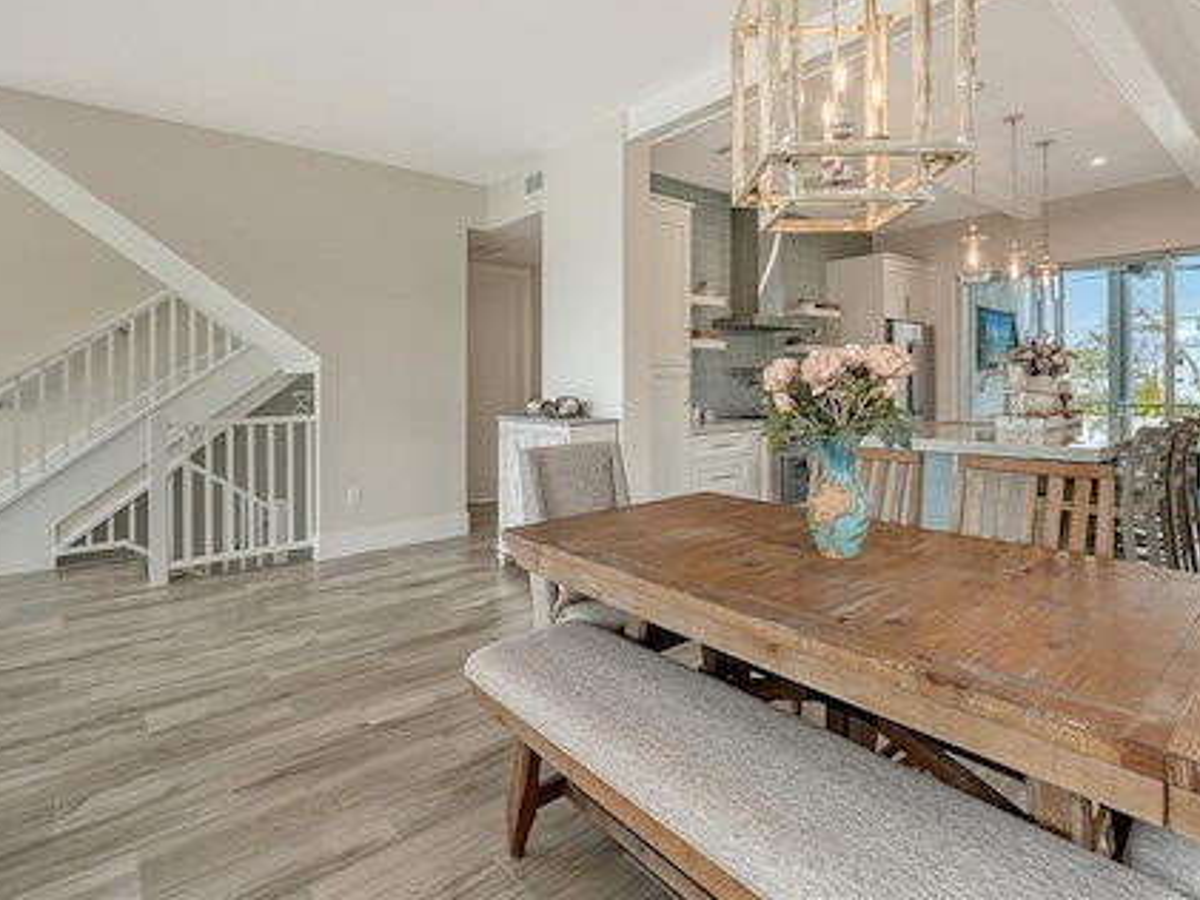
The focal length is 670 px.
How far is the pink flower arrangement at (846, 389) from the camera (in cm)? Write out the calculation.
Opposite edges: (760, 379), (912, 373)
Actual span ≈ 38.6 cm
Apparent span = √((912 - 760)² + (379 - 373)²) = 152 px
Distance = focal length × actual span / apparent span = 670 × 38.6 / 152 = 170.1 cm
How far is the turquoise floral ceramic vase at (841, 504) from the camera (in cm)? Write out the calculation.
Opposite edges: (839, 434), (838, 558)
Actual span ≈ 31.4 cm
Apparent span = √((839 - 838)² + (558 - 434)²) = 124 px
Distance = focal length × actual span / apparent span = 670 × 31.4 / 124 = 169.7 cm
